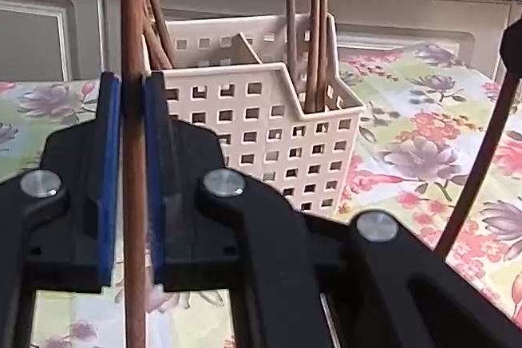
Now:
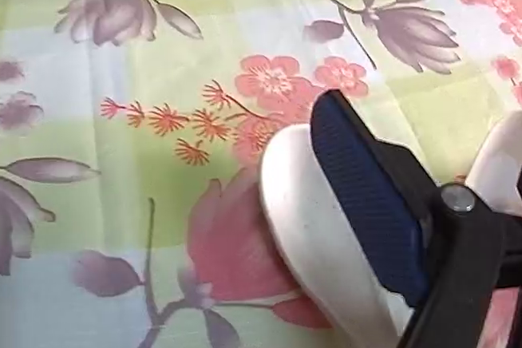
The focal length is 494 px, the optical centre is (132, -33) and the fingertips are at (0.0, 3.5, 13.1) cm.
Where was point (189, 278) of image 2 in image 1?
out of view
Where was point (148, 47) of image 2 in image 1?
[185, 313]
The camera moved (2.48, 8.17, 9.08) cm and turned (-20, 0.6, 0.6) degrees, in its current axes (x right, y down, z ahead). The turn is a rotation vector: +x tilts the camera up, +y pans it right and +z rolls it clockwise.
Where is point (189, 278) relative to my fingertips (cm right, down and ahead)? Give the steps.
In image 1: out of view, so can't triangulate
Depth by eye ≈ 13.3 cm
Right of the camera ≈ 1.8 cm
Down from the camera ≈ 9.9 cm
Offset = (right, down, depth) - fingertips = (1.8, 9.9, 13.3) - (0.0, 3.5, 13.1) = (1.8, 6.4, 0.2) cm
Would closing now pinch that exact spot? no
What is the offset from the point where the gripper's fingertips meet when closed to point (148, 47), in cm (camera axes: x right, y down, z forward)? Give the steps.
In image 1: (185, 313)
Lens distortion: too large to triangulate
Depth by eye ≈ 22.3 cm
Right of the camera = (x - centre x) × depth / focal length = (148 - 132) × 22.3 / 494 = 0.7 cm
Down from the camera = (y - centre y) × depth / focal length = (47 - (-33)) × 22.3 / 494 = 3.6 cm
Offset = (right, down, depth) - fingertips = (0.7, 3.6, 22.3) - (0.0, 3.5, 13.1) = (0.7, 0.1, 9.2) cm
Would closing now pinch that exact spot? no
